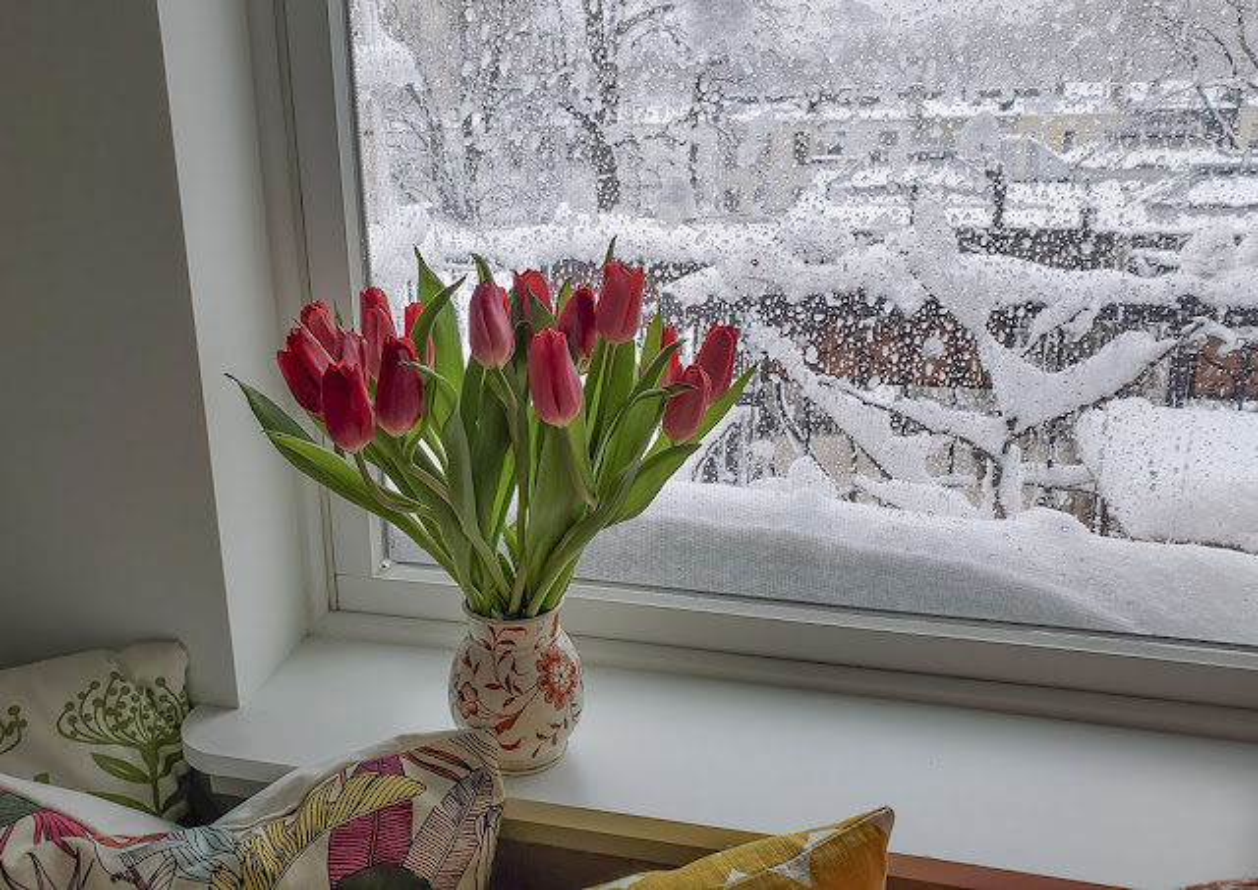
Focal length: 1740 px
distance from the ceramic vase near (517, 688) to the vase neck near (514, 631):
3.8 cm.
spatial distance point (262, 67) to the tulip bouquet near (502, 423):
34.2 cm.
distance camera to the green stem near (519, 486):
109.6 cm.
